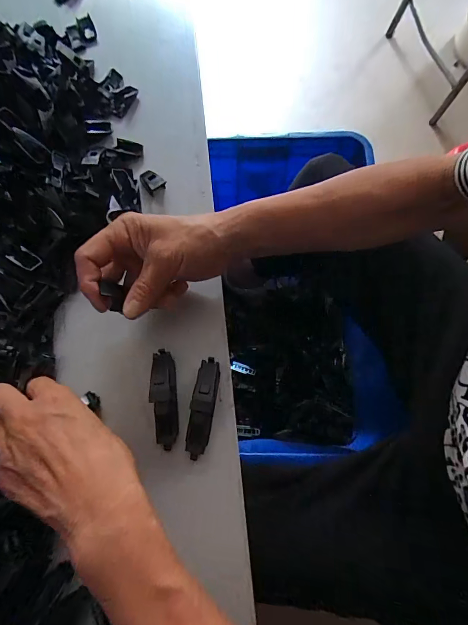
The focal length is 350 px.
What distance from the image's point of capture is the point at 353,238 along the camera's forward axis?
1.083 feet

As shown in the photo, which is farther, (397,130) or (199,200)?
(397,130)

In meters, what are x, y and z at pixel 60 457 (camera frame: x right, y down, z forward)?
(-0.106, 0.087, 0.211)

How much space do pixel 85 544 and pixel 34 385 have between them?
12.1 cm

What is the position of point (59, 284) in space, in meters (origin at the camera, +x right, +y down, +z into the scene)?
(-0.167, -0.027, 0.330)

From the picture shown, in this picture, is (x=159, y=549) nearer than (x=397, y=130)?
Yes

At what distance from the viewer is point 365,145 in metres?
0.67

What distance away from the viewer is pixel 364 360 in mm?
681

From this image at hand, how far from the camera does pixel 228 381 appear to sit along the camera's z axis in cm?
30.8

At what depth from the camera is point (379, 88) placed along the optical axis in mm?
1258

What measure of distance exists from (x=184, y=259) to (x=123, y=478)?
15.4cm

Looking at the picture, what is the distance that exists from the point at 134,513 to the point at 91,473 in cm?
3.4

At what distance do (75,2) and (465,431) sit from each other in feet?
2.29

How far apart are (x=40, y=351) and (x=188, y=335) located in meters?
0.14

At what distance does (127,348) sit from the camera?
0.32m

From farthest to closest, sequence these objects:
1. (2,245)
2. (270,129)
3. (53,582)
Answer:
(270,129), (2,245), (53,582)

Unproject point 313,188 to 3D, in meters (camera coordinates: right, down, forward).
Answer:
(0.068, -0.108, 0.307)

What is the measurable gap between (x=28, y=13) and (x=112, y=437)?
571mm

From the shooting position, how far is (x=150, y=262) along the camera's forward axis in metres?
0.27

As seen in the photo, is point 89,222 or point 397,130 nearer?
point 89,222

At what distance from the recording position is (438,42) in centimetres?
155.3

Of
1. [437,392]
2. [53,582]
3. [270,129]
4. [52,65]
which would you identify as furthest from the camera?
[270,129]

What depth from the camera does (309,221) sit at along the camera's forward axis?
307 millimetres
